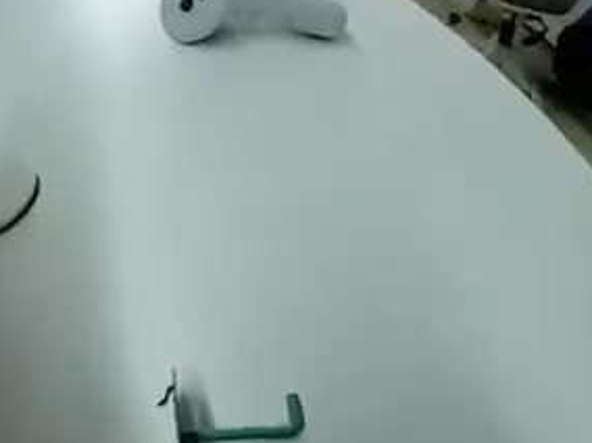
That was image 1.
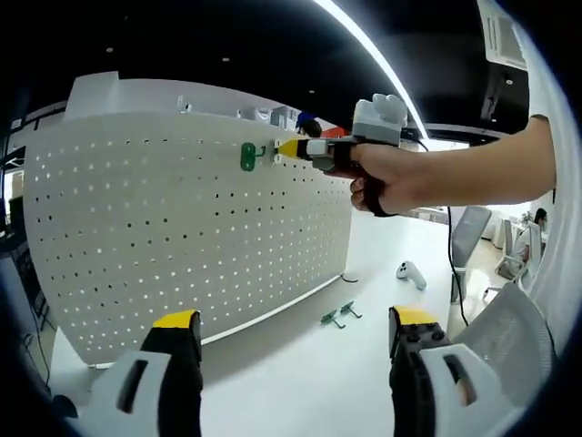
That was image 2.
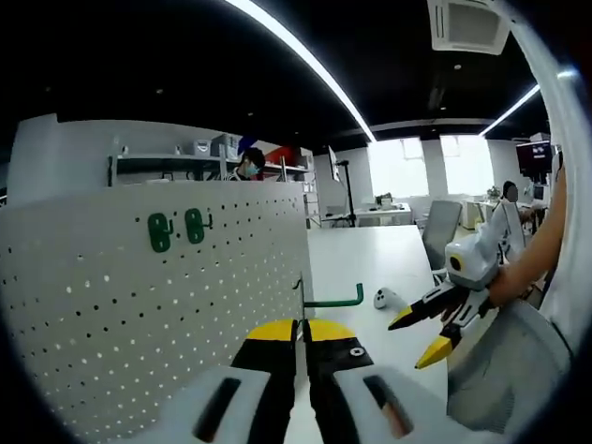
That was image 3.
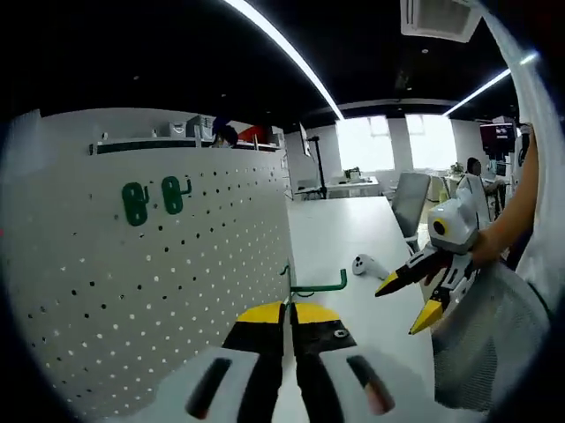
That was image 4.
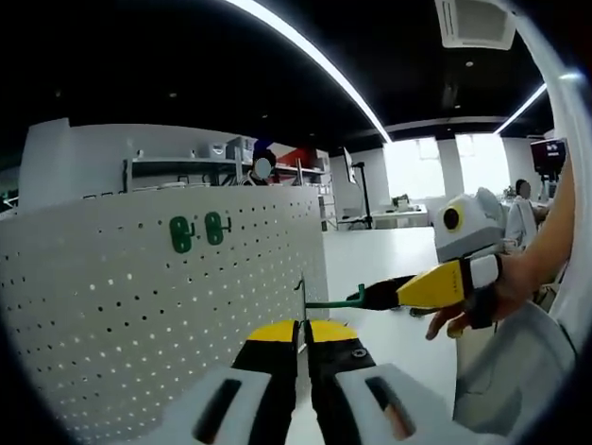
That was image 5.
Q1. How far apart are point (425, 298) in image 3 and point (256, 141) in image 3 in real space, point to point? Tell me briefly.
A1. Around 175.0 in, point to point.

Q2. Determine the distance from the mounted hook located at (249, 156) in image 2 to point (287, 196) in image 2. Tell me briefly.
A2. Approximately 4.3 in.

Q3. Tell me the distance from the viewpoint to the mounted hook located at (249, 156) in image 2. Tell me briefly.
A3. Somewhere near 11.1 in.

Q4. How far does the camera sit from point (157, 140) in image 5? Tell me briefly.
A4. Looks like 82.3 in.

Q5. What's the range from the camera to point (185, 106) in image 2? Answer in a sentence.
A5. The depth is 65.7 in.

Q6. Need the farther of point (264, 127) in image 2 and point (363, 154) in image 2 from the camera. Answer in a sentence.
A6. The farther one is point (264, 127) in image 2.

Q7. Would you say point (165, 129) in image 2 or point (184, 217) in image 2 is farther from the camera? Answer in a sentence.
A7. Point (184, 217) in image 2 lies farther out.

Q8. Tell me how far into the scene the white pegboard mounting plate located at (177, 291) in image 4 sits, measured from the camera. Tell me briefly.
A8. Roughly 7.4 in.

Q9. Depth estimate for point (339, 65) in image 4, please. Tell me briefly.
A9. 97.2 in, roughly.

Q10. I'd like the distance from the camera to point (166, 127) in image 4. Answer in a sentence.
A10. It's roughly 89.6 in from the lens.

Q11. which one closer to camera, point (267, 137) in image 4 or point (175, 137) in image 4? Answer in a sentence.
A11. Point (175, 137) in image 4 is in front.

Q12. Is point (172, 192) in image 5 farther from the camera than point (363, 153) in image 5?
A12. Nope.

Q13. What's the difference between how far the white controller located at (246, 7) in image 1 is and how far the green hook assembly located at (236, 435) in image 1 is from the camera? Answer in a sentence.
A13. It's 5.9 in deeper.

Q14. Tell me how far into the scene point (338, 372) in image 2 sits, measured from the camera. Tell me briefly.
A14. 9.2 in or so.

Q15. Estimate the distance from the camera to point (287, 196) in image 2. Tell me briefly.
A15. Looks like 14.0 in.

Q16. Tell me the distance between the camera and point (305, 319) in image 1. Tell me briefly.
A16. Depth: 6.2 in.

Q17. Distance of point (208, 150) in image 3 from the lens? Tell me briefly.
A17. 95.3 in.

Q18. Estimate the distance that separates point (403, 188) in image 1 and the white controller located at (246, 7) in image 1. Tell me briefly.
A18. approx 6.8 in

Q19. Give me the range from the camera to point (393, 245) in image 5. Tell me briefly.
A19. Close to 47.5 in.

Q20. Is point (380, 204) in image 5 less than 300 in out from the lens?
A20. Yep.

